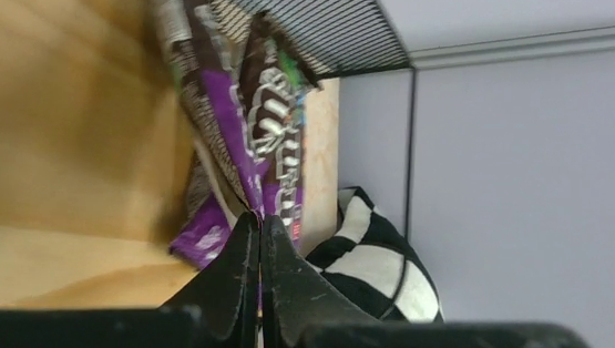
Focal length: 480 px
Report the point-to-point distance between the surface at (598, 61) and the surface at (532, 74). Give it in centimeters.
Answer: 9.0 centimeters
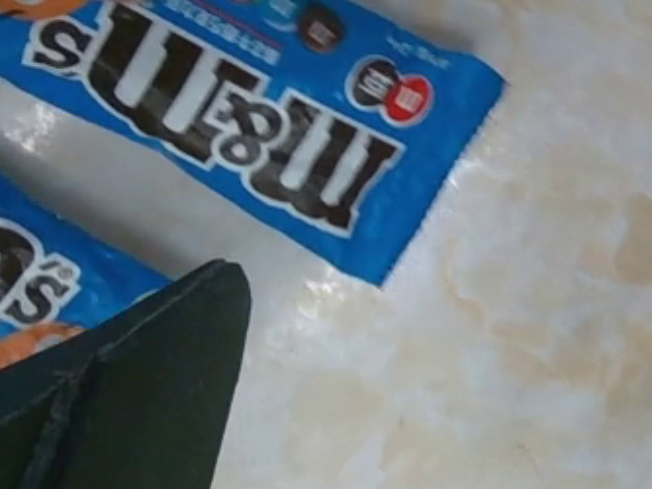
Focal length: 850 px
Report the point-to-point distance between the surface at (257, 253) and the surface at (588, 405). Give it in centimeters.
Answer: 12.3 centimeters
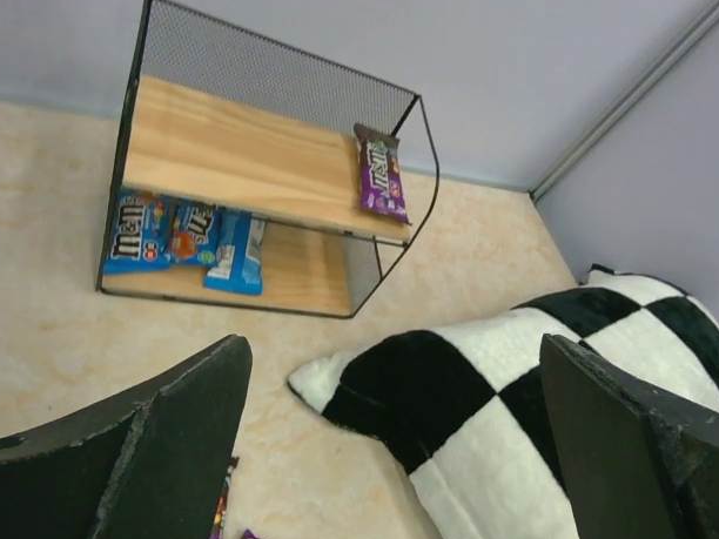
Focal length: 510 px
Report the point-to-point distance between the surface at (180, 517) and the surface at (374, 193). Give it in centimeters.
Answer: 46.6 centimeters
